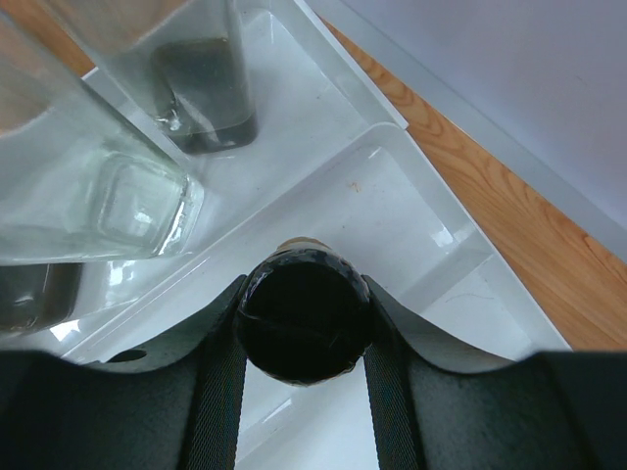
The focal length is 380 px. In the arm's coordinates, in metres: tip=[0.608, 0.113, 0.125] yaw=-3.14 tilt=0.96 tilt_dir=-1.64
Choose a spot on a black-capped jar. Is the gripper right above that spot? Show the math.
Black-capped jar: pixel (306, 328)
Going straight down, the gripper lands at: (306, 285)
Error right in the image ≈ -0.004 m
Error up in the image ≈ -0.012 m
Image right, in the arm's axes = (cos(yaw), sin(yaw)) = (cos(-3.14), sin(-3.14)) = (-1.000, -0.002)
Image up, in the arm's axes = (-sin(yaw), cos(yaw)) = (0.002, -1.000)
Move = error right × image right + error up × image up = -0.004 × (-1.000, -0.002) + (-0.012) × (0.002, -1.000) = (0.004, 0.012) m
New position = tip + move = (0.608, 0.113) + (0.004, 0.012) = (0.612, 0.125) m
Length of the move = √(0.004² + 0.012²) = 0.013 m
Lined up (within 0.02 m)? 0.013 < 0.02, so yes
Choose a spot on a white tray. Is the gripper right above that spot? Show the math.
White tray: pixel (392, 186)
Going straight down, the gripper lands at: (306, 285)
Error right in the image ≈ 0.064 m
Error up in the image ≈ 0.061 m
Image right, in the arm's axes = (cos(yaw), sin(yaw)) = (cos(-3.14), sin(-3.14)) = (-1.000, -0.002)
Image up, in the arm's axes = (-sin(yaw), cos(yaw)) = (0.002, -1.000)
Move = error right × image right + error up × image up = 0.064 × (-1.000, -0.002) + 0.061 × (0.002, -1.000) = (-0.064, -0.061) m
New position = tip + move = (0.608, 0.113) + (-0.064, -0.061) = (0.544, 0.052) m
Length of the move = √((-0.064)² + (-0.061)²) = 0.088 m
Lined up (within 0.02 m)? 0.088 ≥ 0.02, so no
